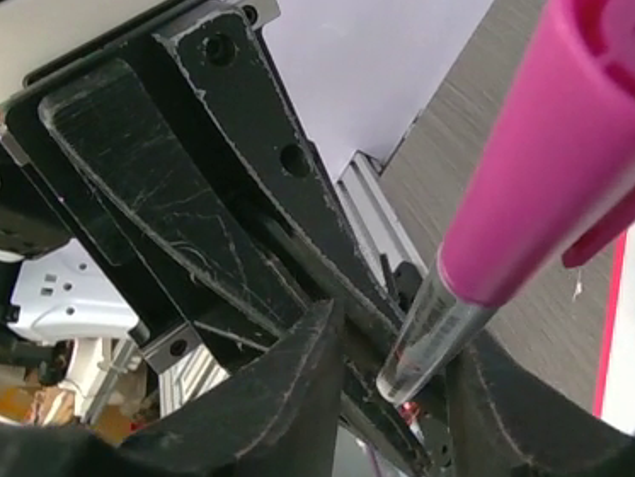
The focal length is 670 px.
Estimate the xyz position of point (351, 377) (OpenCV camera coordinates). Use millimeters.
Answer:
(9, 34, 163)

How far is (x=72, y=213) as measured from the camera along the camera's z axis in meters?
0.18

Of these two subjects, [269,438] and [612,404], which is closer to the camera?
[269,438]

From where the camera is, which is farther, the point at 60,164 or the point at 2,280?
the point at 2,280

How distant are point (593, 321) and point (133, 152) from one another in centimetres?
36.6

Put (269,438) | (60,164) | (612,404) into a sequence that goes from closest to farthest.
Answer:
(269,438) < (60,164) < (612,404)

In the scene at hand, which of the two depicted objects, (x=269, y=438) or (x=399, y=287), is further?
(x=399, y=287)

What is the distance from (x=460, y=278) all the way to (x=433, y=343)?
2.4 cm

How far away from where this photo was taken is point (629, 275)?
11.73 inches

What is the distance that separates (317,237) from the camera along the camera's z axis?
169mm

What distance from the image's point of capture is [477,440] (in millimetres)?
80

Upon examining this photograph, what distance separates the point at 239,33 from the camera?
16.6 cm

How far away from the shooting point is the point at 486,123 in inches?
23.88

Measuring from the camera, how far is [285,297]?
16.5 centimetres

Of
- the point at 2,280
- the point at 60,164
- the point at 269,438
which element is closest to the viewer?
the point at 269,438

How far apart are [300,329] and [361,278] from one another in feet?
0.16

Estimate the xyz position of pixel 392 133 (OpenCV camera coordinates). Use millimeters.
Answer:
(92, -127, 805)

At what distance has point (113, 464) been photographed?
4.0cm

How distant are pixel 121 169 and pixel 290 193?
4.0 cm

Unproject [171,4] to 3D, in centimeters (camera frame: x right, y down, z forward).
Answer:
(-3.8, -6.1, 18.0)

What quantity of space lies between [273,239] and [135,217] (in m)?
0.03

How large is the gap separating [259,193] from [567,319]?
13.77 inches

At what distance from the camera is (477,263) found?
6.9cm
